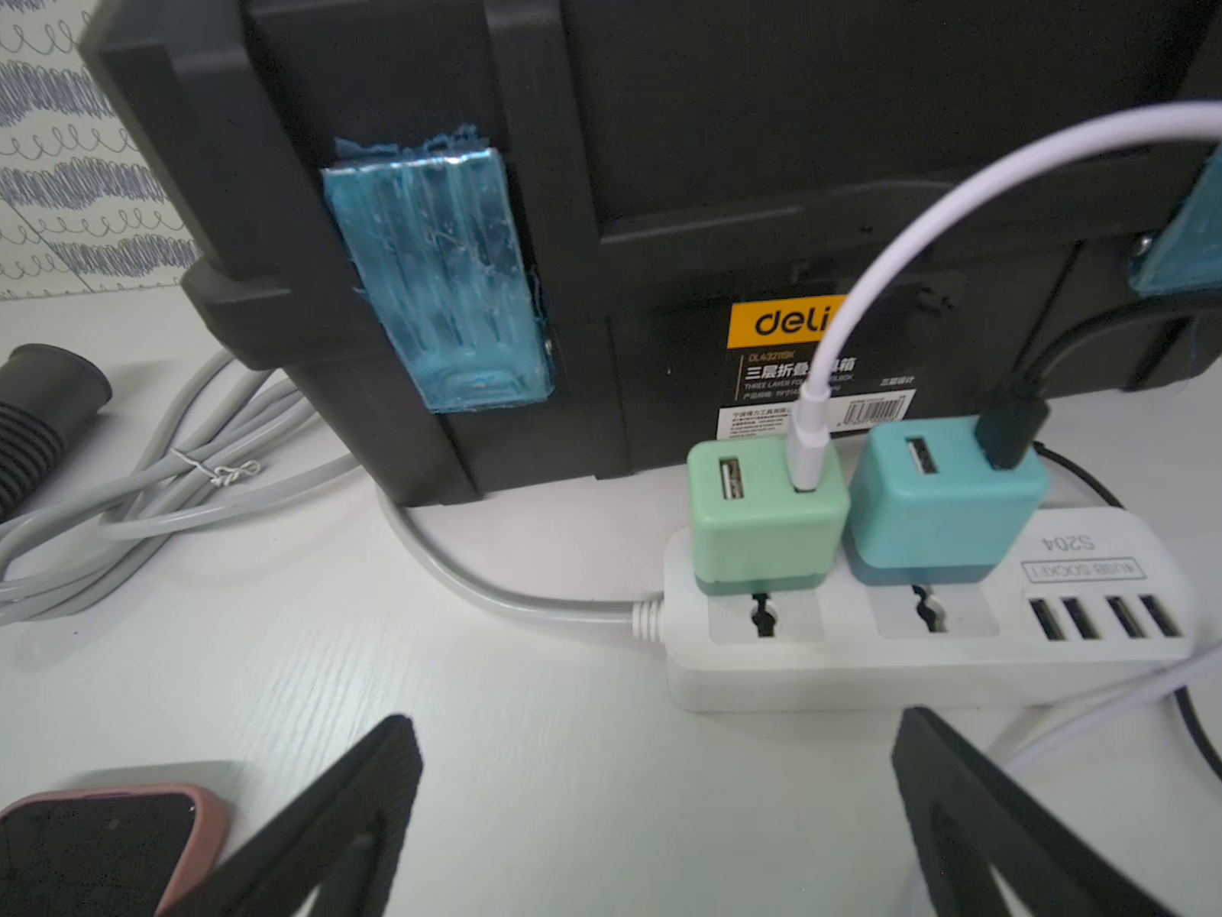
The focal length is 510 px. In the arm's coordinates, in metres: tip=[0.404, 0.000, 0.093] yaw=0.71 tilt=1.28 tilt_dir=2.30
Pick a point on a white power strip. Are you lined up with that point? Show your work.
White power strip: pixel (1079, 616)
Going straight down, the gripper lands at: (675, 847)
Gap right in the picture: about 0.129 m
Gap up in the picture: about 0.049 m
Picture right, in the arm's axes = (cos(yaw), sin(yaw)) = (cos(0.71), sin(0.71)) = (0.758, 0.652)
Picture up, in the arm's axes = (-sin(yaw), cos(yaw)) = (-0.652, 0.758)
Move = gap right * picture right + gap up * picture up = 0.129 * (0.758, 0.652) + 0.049 * (-0.652, 0.758) = (0.066, 0.121) m
Target = tip + move = (0.404, 0.000) + (0.066, 0.121) = (0.470, 0.121) m
Distance to move = sqrt(0.066^2 + 0.121^2) = 0.138 m
Lined up (within 0.02 m)? 0.138 >= 0.02, so no
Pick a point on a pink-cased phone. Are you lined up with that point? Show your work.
Pink-cased phone: pixel (208, 826)
Going straight down, the gripper lands at: (675, 847)
Gap right in the picture: about -0.143 m
Gap up in the picture: about 0.006 m
Picture right, in the arm's axes = (cos(yaw), sin(yaw)) = (cos(0.71), sin(0.71)) = (0.758, 0.652)
Picture up, in the arm's axes = (-sin(yaw), cos(yaw)) = (-0.652, 0.758)
Move = gap right * picture right + gap up * picture up = -0.143 * (0.758, 0.652) + 0.006 * (-0.652, 0.758) = (-0.112, -0.089) m
Target = tip + move = (0.404, 0.000) + (-0.112, -0.089) = (0.292, -0.089) m
Distance to move = sqrt((-0.112)^2 + (-0.089)^2) = 0.143 m
Lined up (within 0.02 m)? 0.143 >= 0.02, so no
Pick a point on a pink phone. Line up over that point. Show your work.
Pink phone: pixel (86, 851)
Going straight down, the gripper lands at: (675, 847)
Gap right in the picture: about -0.176 m
Gap up in the picture: about -0.001 m
Picture right, in the arm's axes = (cos(yaw), sin(yaw)) = (cos(0.71), sin(0.71)) = (0.758, 0.652)
Picture up, in the arm's axes = (-sin(yaw), cos(yaw)) = (-0.652, 0.758)
Move = gap right * picture right + gap up * picture up = -0.176 * (0.758, 0.652) + (-0.001) * (-0.652, 0.758) = (-0.133, -0.116) m
Target = tip + move = (0.404, 0.000) + (-0.133, -0.116) = (0.271, -0.116) m
Distance to move = sqrt((-0.133)^2 + (-0.116)^2) = 0.176 m
Already lined up (within 0.02 m)? 0.176 >= 0.02, so no
